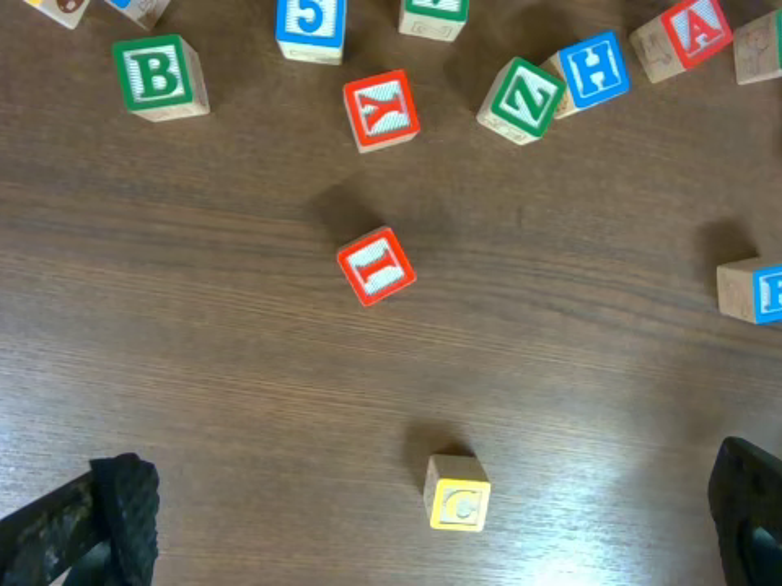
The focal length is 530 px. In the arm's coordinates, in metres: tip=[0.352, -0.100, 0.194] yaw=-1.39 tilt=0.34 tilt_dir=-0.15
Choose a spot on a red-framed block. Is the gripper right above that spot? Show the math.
Red-framed block: at (372, 259)
Where the gripper would land: (373, 306)
Gap right in the picture ≈ -0.001 m
Gap up in the picture ≈ 0.028 m
Picture right, in the arm's axes = (cos(yaw), sin(yaw)) = (cos(-1.39), sin(-1.39)) = (0.180, -0.984)
Picture up, in the arm's axes = (-sin(yaw), cos(yaw)) = (0.984, 0.180)
Move = gap right · picture right + gap up · picture up = -0.001 · (0.180, -0.984) + 0.028 · (0.984, 0.180) = (0.027, 0.006) m
New position = tip + move = (0.352, -0.100) + (0.027, 0.006) = (0.379, -0.094) m
Distance to move = √(0.027² + 0.006²) = 0.028 m
Lined up (within 0.02 m)? 0.028 ≥ 0.02, so no
